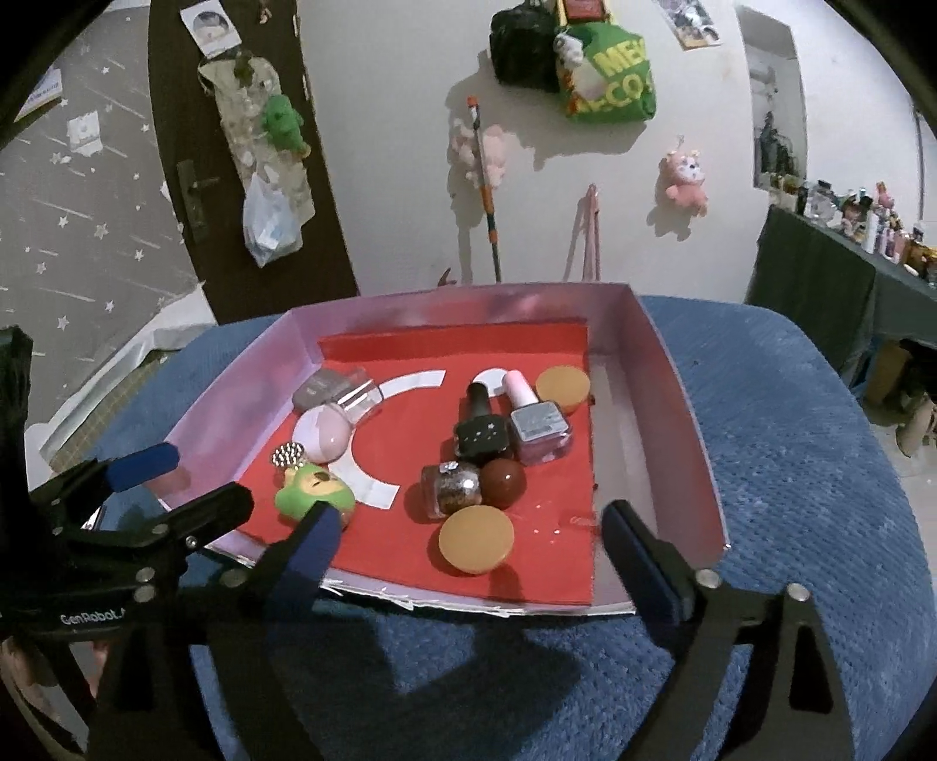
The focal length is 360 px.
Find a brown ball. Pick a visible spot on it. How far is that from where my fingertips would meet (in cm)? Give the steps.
Where the fingertips would meet: at (472, 505), depth ≈ 12.9 cm
Brown ball: at (502, 476), depth ≈ 18.6 cm
Ahead = object depth − fingertip depth = 18.6 − 12.9 = 5.7 cm
Right of the fingertips ≈ 1.6 cm
Down from the fingertips ≈ 0.0 cm
Distance = √(ahead² + right² + down²) = √(5.7² + 1.6² + 0.0²) = 5.9 cm
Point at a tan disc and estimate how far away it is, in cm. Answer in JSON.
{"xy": [476, 537], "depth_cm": 16.8}
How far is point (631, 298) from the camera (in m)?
0.238
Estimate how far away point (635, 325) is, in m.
0.231
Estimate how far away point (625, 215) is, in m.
1.132
